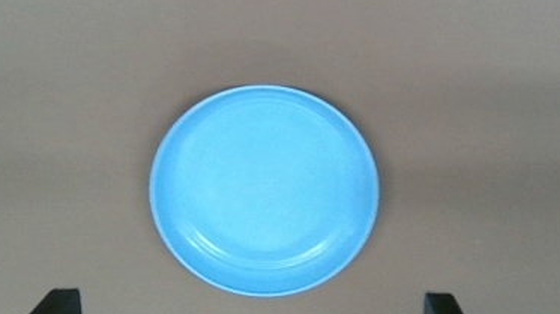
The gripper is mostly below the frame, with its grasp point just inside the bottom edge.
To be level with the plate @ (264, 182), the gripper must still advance 357 mm.
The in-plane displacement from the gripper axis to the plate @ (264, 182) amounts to 14 mm to the left and 62 mm down.
